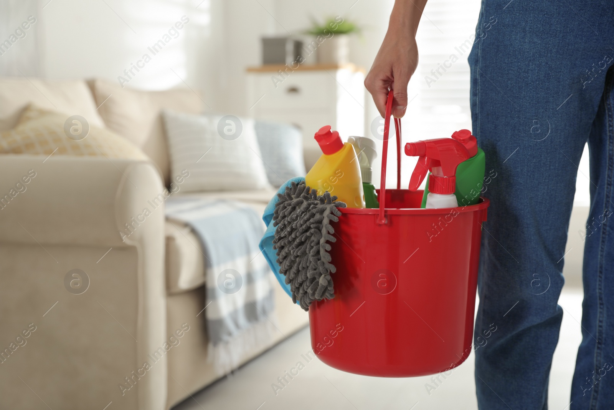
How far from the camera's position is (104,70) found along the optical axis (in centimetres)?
223

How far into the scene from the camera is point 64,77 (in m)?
2.02

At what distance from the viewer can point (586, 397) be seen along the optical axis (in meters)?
0.74

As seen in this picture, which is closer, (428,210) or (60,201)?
(428,210)

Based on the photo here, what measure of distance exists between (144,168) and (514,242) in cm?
69

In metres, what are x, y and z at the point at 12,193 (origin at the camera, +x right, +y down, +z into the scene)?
(-0.59, -0.02, 1.07)

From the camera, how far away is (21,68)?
177cm

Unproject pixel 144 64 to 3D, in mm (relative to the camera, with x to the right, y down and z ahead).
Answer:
(-753, -651, 2471)

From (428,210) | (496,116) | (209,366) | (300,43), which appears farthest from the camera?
(300,43)

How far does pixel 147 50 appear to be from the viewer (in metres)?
2.49

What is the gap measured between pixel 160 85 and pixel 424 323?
228 cm

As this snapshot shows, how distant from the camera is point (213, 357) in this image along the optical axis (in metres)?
1.28

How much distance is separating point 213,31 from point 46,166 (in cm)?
221

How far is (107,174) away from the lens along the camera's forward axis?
102cm

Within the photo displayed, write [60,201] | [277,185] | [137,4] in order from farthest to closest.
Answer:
[137,4]
[277,185]
[60,201]

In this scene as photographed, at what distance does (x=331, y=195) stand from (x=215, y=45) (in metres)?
2.67

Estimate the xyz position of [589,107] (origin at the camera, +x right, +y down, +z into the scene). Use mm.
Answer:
(356, -123, 672)

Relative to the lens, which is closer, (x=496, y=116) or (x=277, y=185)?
(x=496, y=116)

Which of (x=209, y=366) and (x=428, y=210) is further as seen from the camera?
(x=209, y=366)

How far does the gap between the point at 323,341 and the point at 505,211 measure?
0.30 metres

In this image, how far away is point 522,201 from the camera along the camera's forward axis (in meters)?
0.70

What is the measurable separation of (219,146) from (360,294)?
134cm

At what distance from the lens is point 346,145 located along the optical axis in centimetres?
67
